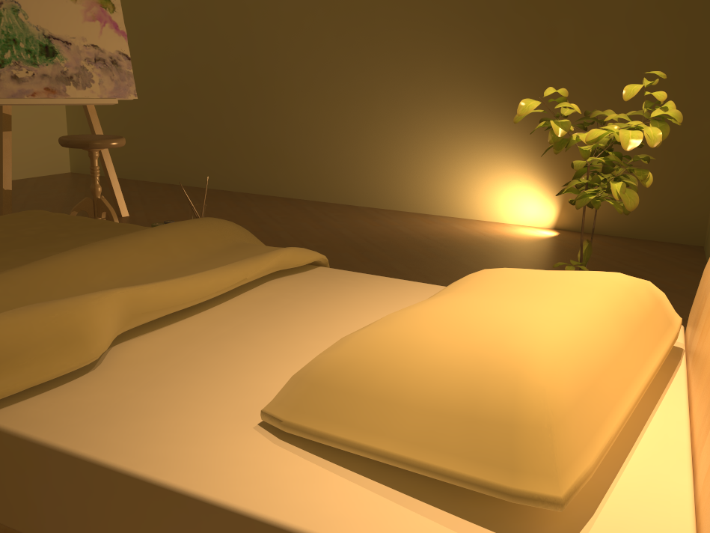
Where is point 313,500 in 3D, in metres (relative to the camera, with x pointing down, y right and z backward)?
(0.30, -0.05, -0.85)

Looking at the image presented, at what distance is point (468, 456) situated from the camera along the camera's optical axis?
2.71ft

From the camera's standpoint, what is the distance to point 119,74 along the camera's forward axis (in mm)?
4182

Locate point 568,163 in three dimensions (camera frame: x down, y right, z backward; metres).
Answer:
(-0.66, 1.37, -4.24)

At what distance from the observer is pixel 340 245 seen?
12.2ft

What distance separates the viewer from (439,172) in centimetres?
461

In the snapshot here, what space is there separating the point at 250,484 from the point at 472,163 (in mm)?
3868

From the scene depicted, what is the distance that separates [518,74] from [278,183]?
1.97 meters

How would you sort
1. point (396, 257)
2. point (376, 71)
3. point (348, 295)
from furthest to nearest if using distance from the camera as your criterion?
point (376, 71)
point (396, 257)
point (348, 295)

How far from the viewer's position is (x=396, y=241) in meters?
3.88

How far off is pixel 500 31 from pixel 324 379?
12.4 feet

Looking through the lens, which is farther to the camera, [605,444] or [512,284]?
[512,284]

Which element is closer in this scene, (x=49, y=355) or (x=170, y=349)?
(x=49, y=355)

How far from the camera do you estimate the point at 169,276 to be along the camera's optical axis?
1630mm

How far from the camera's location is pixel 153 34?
534 cm

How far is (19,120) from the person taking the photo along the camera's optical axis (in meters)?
5.51

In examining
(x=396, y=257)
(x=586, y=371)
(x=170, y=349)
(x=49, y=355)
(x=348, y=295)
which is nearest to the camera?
(x=586, y=371)

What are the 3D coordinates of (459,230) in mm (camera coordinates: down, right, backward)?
(-232, 670, -4242)

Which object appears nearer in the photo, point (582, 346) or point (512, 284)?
point (582, 346)

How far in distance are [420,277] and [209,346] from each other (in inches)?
77.5

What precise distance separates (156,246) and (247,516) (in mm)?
1057

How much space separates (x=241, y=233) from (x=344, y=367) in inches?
45.1

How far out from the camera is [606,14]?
3954 millimetres
